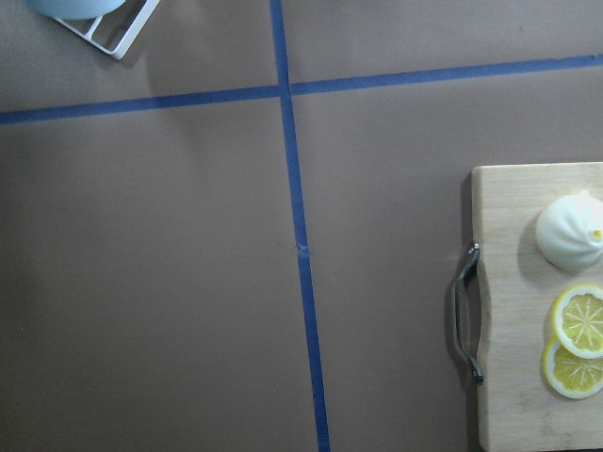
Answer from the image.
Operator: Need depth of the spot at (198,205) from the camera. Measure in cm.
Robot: 35.8
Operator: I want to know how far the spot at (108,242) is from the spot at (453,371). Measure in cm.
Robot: 30.3
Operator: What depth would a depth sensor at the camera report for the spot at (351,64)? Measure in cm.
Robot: 36.0
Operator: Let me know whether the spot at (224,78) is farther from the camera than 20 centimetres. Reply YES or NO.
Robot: YES
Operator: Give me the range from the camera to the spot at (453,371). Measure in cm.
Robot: 36.5
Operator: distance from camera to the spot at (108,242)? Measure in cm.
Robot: 35.7
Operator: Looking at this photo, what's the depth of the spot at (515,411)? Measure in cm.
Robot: 35.0
